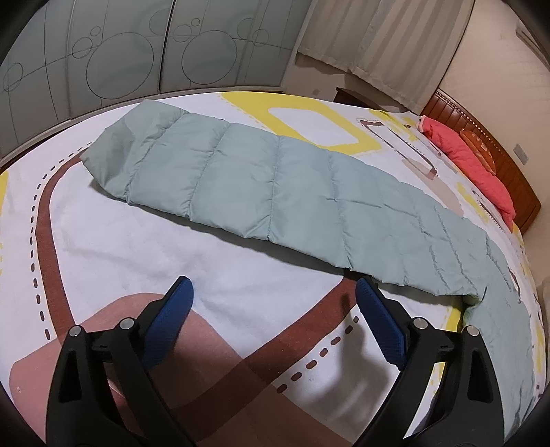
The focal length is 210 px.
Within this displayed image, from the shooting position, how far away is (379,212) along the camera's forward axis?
0.185 metres

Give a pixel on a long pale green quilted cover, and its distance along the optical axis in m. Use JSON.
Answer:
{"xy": [275, 186], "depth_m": 0.171}

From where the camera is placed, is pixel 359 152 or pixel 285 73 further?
pixel 285 73

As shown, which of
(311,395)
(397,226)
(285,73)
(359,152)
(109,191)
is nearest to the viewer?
(311,395)

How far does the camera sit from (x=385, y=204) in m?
0.198

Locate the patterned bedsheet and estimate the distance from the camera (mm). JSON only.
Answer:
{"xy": [137, 241], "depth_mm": 117}

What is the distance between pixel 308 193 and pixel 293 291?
0.272ft

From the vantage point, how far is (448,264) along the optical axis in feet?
0.536

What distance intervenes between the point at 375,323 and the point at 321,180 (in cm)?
13.5

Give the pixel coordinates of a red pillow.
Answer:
(474, 172)

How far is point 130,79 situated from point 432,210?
170.9 centimetres

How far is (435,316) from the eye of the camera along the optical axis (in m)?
0.146

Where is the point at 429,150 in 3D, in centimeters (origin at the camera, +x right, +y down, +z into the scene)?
(63.7, -29.8, 66.6)

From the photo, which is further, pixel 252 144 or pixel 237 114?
pixel 237 114

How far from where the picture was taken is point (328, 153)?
0.228 metres

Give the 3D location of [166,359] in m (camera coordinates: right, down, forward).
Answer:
(-0.056, 0.070, 0.082)

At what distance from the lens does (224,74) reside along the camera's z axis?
147.8cm

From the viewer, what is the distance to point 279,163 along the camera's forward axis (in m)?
0.192

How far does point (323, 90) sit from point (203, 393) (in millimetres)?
2271

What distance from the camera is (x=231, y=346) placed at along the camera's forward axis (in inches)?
3.88
